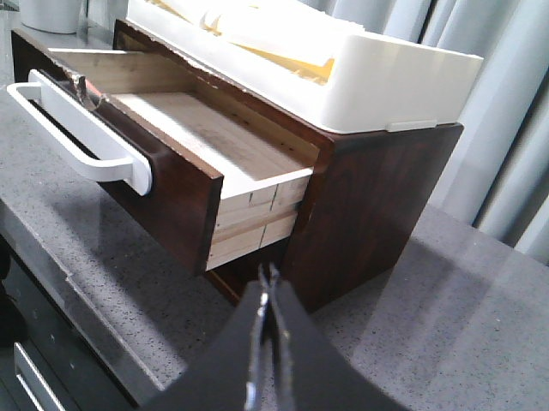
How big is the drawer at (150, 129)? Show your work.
True size ≈ 27.3 cm
Endpoints: (47, 49), (287, 235)
Size in pixels = √((287 - 47)² + (235 - 49)²) = 304 px
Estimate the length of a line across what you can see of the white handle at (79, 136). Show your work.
True size ≈ 3.9 cm
Endpoints: (63, 157), (95, 117)
Size in pixels = √((95 - 63)² + (157 - 117)²) = 51 px
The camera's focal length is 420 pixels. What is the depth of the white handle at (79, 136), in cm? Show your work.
Distance from the camera = focal length · true size / size in pixels = 420 · 3.9 / 51 = 32.1 cm
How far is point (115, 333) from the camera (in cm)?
37.0
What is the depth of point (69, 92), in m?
0.348
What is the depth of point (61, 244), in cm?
44.9
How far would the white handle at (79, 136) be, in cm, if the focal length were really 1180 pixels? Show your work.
Distance from the camera = focal length · true size / size in pixels = 1180 · 3.9 / 51 = 90.2 cm
